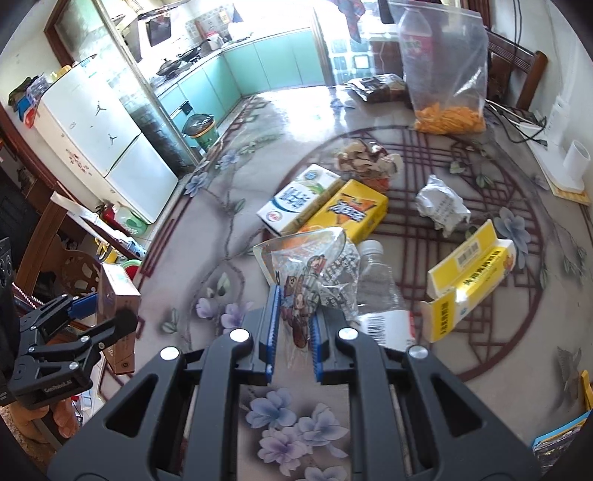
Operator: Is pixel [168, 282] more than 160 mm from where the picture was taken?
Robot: yes
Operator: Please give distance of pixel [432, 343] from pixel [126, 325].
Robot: 278 mm
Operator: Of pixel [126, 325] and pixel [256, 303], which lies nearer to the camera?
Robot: pixel [126, 325]
